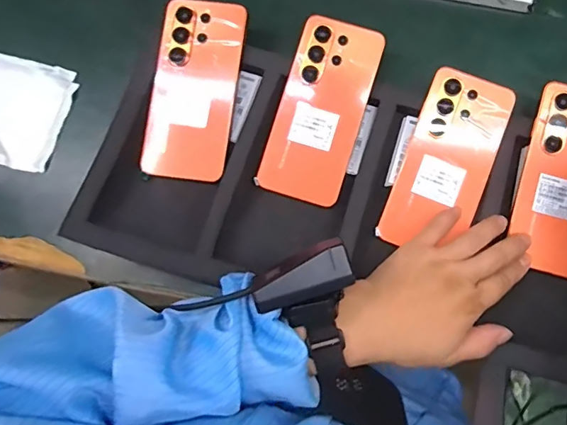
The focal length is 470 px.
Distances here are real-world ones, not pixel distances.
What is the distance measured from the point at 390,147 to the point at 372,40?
0.334 feet

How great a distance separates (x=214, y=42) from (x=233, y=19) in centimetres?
2.8

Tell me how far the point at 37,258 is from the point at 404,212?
0.327 m

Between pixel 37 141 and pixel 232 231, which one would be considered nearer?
pixel 232 231

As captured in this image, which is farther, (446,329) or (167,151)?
(167,151)

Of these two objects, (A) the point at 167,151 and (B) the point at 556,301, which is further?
(A) the point at 167,151

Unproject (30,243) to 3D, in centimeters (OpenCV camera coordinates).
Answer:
(-21.4, 2.2, 48.3)

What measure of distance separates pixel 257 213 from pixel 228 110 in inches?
3.96

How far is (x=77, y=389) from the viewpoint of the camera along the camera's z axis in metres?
0.307

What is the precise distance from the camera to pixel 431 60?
0.450m

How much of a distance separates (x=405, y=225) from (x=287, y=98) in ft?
0.521

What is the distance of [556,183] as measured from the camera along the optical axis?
1.256ft

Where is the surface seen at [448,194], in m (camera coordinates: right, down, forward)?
(0.148, -0.016, 0.404)

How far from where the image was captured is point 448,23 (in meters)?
0.452

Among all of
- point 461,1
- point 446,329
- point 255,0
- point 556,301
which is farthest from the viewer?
point 255,0

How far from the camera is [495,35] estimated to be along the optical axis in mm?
445

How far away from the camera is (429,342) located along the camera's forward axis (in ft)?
1.162

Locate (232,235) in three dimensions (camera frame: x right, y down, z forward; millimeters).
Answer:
(-40, 17, 443)

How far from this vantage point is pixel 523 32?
43.7 cm

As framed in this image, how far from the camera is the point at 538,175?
15.22 inches

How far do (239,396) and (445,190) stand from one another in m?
0.231

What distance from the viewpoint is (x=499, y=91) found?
1.288 ft

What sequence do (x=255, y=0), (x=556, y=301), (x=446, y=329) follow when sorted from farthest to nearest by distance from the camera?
(x=255, y=0) > (x=556, y=301) > (x=446, y=329)
